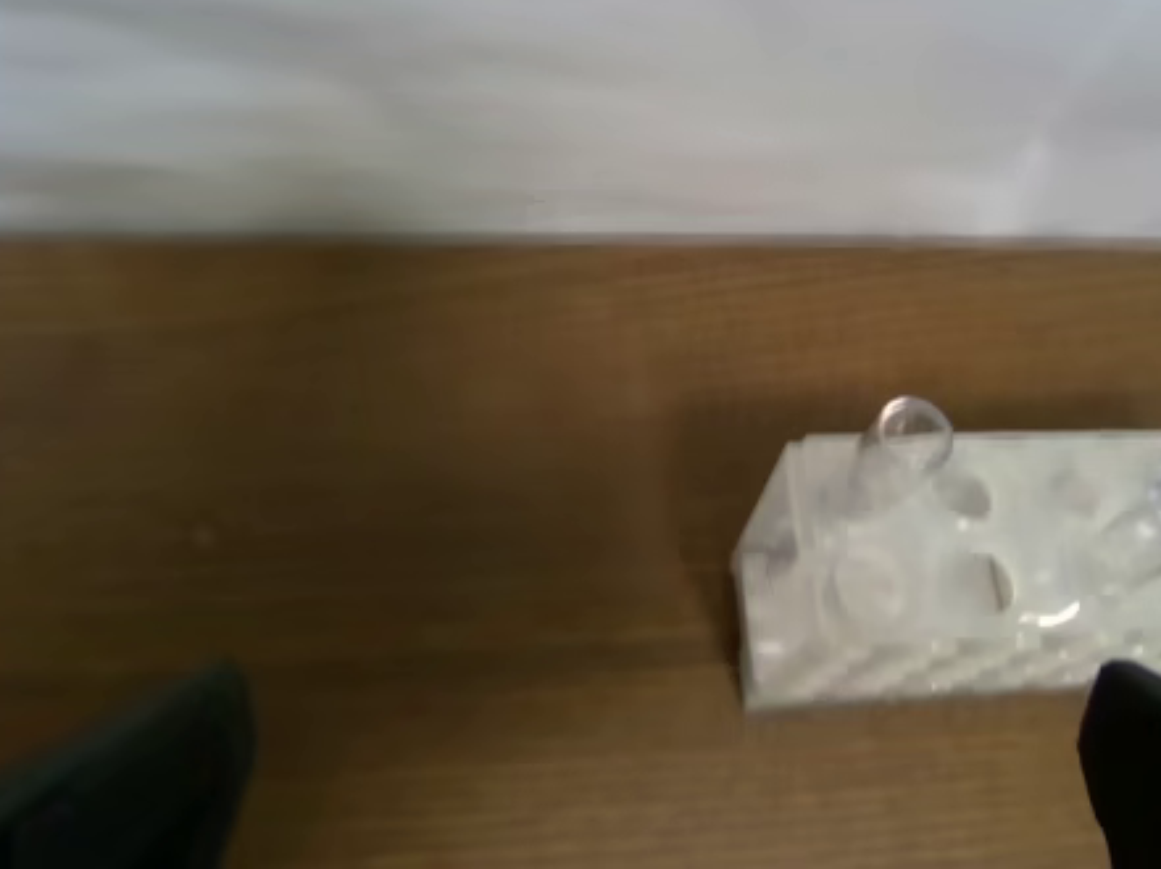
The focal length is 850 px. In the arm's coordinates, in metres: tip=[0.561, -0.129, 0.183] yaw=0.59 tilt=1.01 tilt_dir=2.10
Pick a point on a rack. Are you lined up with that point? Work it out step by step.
Rack: at (1099, 606)
Going straight down, the gripper lands at: (606, 835)
Offset right in the image ≈ 0.124 m
Offset up in the image ≈ 0.053 m
Image right, in the arm's axes = (cos(yaw), sin(yaw)) = (cos(0.59), sin(0.59)) = (0.831, 0.556)
Image up, in the arm's axes = (-sin(yaw), cos(yaw)) = (-0.556, 0.831)
Move = offset right × image right + offset up × image up = 0.124 × (0.831, 0.556) + 0.053 × (-0.556, 0.831) = (0.074, 0.113) m
Target = tip + move = (0.561, -0.129) + (0.074, 0.113) = (0.635, -0.016) m
Distance to move = √(0.074² + 0.113²) = 0.135 m
Lined up (within 0.02 m)? 0.135 ≥ 0.02, so no
